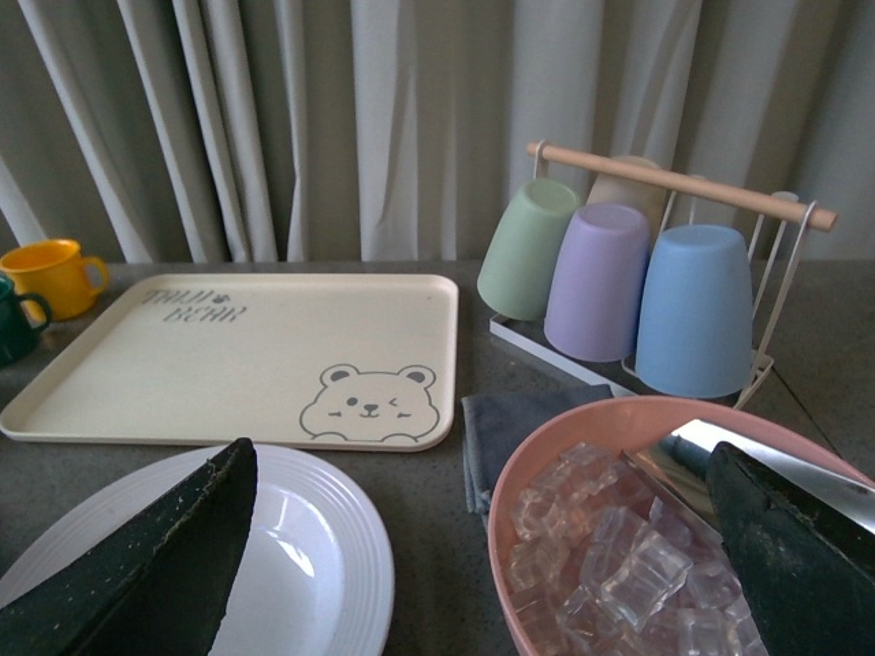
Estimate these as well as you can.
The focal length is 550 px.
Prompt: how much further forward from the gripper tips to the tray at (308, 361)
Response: ~35.8 centimeters

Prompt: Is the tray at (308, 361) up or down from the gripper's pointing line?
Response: down

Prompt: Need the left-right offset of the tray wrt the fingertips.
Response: 13.2 centimeters left

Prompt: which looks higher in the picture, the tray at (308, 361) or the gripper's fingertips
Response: the tray at (308, 361)

